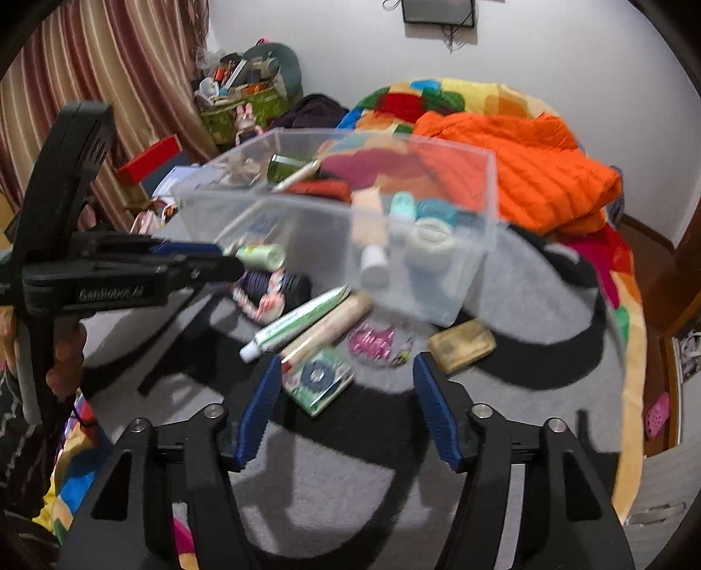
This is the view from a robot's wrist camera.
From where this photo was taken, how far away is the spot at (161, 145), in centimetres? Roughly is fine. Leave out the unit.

83

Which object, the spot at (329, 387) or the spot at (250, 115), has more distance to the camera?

spot at (250, 115)

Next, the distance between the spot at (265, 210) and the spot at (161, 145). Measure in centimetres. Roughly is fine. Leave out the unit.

113

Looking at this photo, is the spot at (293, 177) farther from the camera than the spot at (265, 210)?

Yes.

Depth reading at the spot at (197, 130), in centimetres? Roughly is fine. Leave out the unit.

145

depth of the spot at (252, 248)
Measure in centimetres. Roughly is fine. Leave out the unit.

18

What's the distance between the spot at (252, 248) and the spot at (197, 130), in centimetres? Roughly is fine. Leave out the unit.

193

